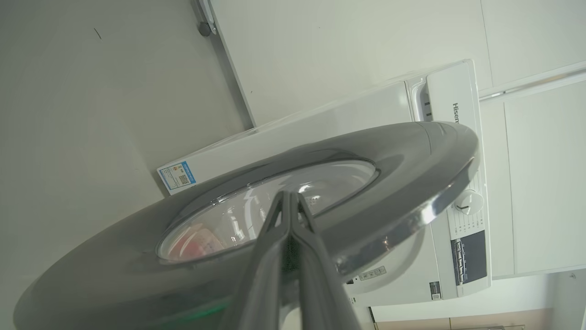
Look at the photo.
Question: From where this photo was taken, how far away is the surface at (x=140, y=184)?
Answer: 63.2 cm

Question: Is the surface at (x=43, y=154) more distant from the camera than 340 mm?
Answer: yes

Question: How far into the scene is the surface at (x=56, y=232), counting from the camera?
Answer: 43.8 cm

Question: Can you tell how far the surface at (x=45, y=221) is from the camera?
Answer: 42.7 cm

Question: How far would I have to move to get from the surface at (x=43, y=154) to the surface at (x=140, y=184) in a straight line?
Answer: 21.7 cm

